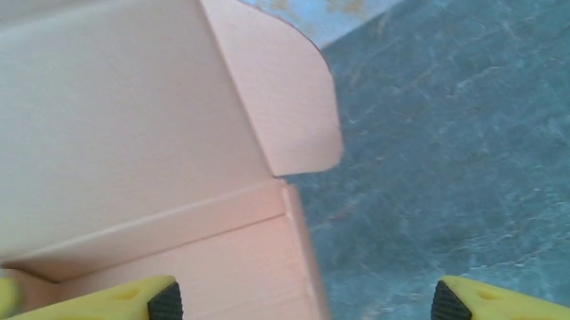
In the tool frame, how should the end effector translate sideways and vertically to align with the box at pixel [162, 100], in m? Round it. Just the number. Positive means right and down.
[-0.05, -0.03]
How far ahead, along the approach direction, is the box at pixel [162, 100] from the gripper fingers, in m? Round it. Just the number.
0.06
